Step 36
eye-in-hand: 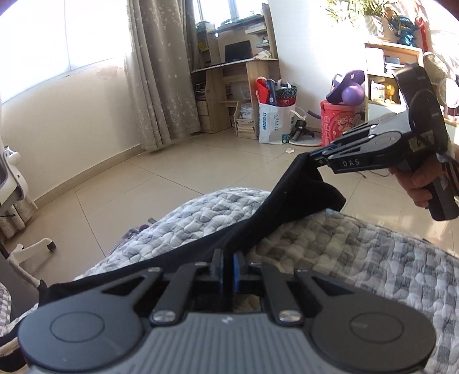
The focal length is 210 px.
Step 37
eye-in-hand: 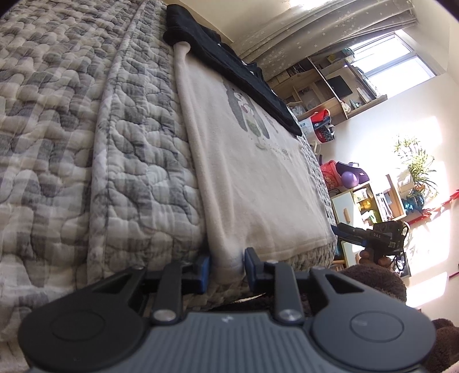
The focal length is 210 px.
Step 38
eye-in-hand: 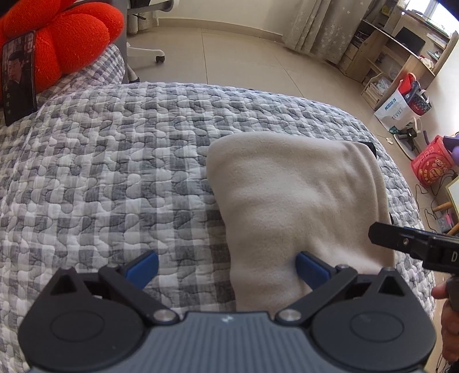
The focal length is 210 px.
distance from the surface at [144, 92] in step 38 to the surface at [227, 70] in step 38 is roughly 1.09 meters
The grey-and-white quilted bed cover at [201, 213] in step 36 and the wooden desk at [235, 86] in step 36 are 2.12 meters apart.
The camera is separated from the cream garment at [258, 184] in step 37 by 0.24 meters.
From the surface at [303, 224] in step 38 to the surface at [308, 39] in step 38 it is 2.19 meters.
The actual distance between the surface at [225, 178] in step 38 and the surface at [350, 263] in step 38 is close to 0.13 meters.
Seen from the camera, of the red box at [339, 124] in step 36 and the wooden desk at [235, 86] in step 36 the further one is the wooden desk.
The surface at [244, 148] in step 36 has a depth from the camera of 1.69 meters.
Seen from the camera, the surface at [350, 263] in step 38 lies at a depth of 0.16 meters.
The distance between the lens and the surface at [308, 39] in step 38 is 1.50 meters.
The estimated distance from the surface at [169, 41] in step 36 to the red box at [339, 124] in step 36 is 1.74 meters.
